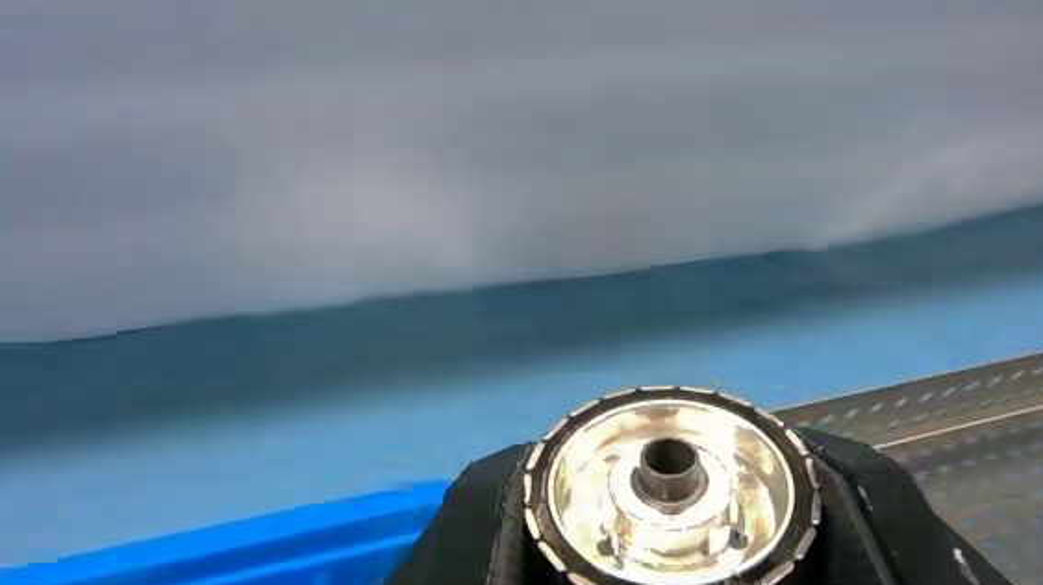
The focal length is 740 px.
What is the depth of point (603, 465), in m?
0.089
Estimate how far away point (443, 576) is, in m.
0.067
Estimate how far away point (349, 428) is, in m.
0.455
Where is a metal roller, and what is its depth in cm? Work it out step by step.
Location: (675, 502)
Opposite edges: (536, 545), (808, 545)
Span in the image = 808 − 536 = 272 px
Physical span ≈ 2.9 cm
Distance = focal length × physical span ÷ span in the image = 740 × 2.9 ÷ 272 = 7.9 cm
